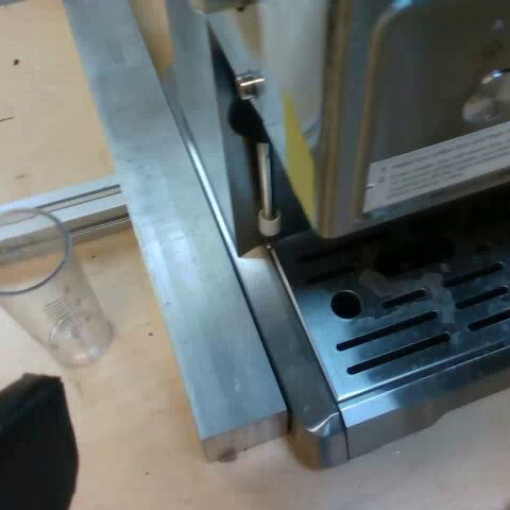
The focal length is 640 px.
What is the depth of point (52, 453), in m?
0.110
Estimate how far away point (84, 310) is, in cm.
37.6
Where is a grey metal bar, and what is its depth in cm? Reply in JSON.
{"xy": [228, 377], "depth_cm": 36.9}
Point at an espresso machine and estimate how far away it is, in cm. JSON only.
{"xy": [426, 164], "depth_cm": 19.2}
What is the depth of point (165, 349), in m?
0.431
